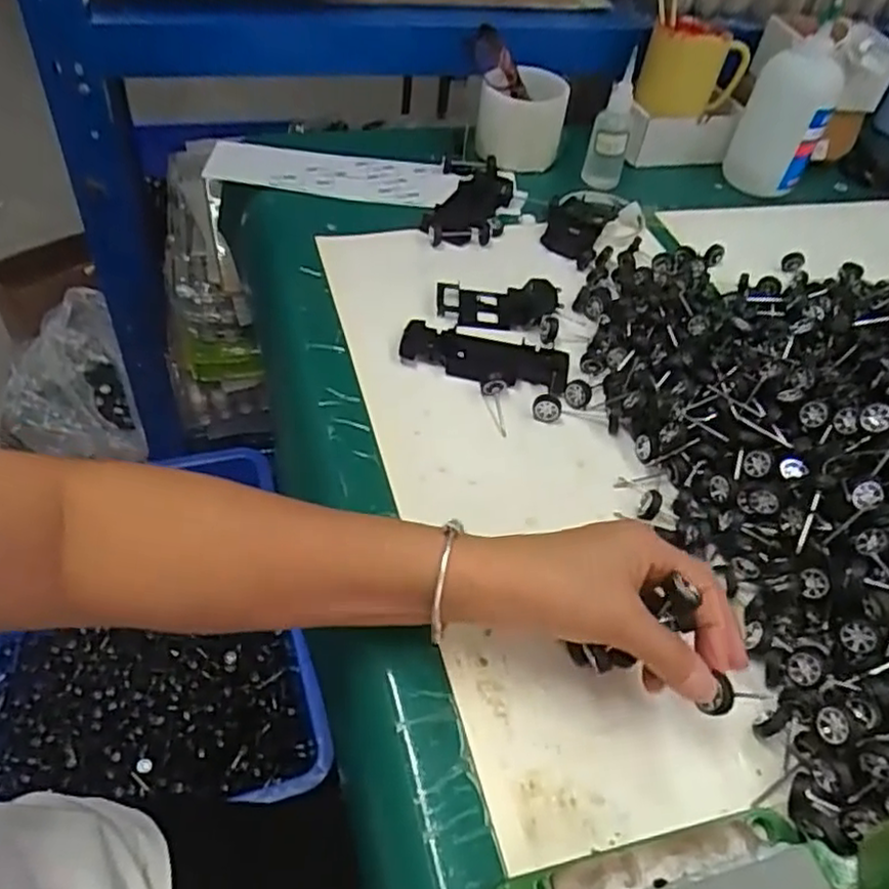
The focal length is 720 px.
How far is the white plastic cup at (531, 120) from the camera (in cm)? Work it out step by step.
Endpoints: (522, 65), (522, 173)
Physical size ~ 10.7 cm
Apparent size = 173 - 65 = 108 px
Distance = focal length * physical size / apparent size = 720 * 10.7 / 108 = 71.3 cm
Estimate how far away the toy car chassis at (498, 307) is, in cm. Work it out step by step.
Endpoints: (436, 308), (559, 302)
Physical size ~ 9.9 cm
Apparent size = sqrt((559 - 436)**2 + (308 - 302)**2) = 123 px
Distance = focal length * physical size / apparent size = 720 * 9.9 / 123 = 58.0 cm
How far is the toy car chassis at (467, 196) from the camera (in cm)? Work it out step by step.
Endpoints: (434, 247), (508, 177)
Physical size ~ 9.6 cm
Apparent size = sqrt((508 - 434)**2 + (247 - 177)**2) = 102 px
Distance = focal length * physical size / apparent size = 720 * 9.6 / 102 = 67.8 cm
